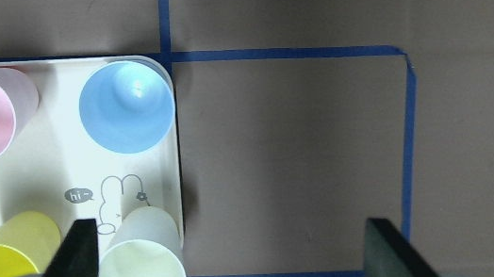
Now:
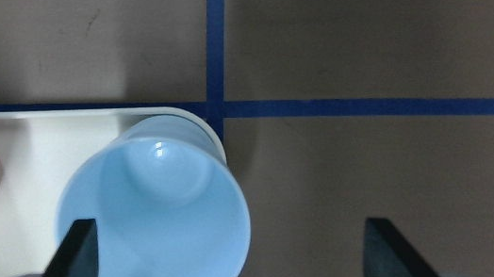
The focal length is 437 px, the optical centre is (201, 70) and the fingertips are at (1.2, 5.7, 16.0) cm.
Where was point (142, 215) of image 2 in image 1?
[123, 116]
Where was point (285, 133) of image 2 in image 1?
[208, 70]
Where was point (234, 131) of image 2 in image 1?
[178, 70]
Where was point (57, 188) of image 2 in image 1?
[72, 107]
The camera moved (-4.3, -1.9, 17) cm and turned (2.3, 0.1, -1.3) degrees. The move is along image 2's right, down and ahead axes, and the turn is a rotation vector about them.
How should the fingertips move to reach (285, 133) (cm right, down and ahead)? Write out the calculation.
In image 1: (208, 70)
Lens distortion: small
Without the rotation = (208, 70) rotated by (-2.3, -0.1, 1.3) degrees = (207, 88)
Parallax in x = 207 - 285 = -78 px
Pixels from centre = 207 - 201 = 6 px
Depth = (focal length * move right - pixels from centre * move ahead) / parallax = (437 * (-4.3) - 6 * 17) / (-78) = (-1879.1 - 102) / (-78) = -1981.1 / (-78) = 25.4 cm
Right of the camera = (x - centre x) * depth / focal length = (285 - 201) * 25.4 / 437 = 4.9 cm
Down from the camera = (y - centre y) * depth / focal length = (133 - 70) * 25.4 / 437 = 3.7 cm
From the fingertips = (right, down, depth) - fingertips = (4.9, 3.7, 25.4) - (1.2, 5.7, 16.0) = (3.7, -2.0, 9.4) cm
Would closing now pinch that exact spot? no
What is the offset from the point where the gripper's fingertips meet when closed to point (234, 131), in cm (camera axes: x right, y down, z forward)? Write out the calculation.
In image 1: (178, 70)
Lens distortion: small
Without the rotation = (178, 70) rotated by (-2.3, -0.1, 1.3) degrees = (177, 87)
Parallax in x = 177 - 234 = -57 px
Pixels from centre = 177 - 201 = -24 px
Depth = (focal length * move right - pixels from centre * move ahead) / parallax = (437 * (-4.3) - (-24) * 17) / (-57) = (-1879.1 - (-408)) / (-57) = -1471.1 / (-57) = 25.8 cm
Right of the camera = (x - centre x) * depth / focal length = (234 - 201) * 25.8 / 437 = 1.9 cm
Down from the camera = (y - centre y) * depth / focal length = (131 - 70) * 25.8 / 437 = 3.6 cm
From the fingertips = (right, down, depth) - fingertips = (1.9, 3.6, 25.8) - (1.2, 5.7, 16.0) = (0.7, -2.1, 9.8) cm
Would closing now pinch that exact spot? no
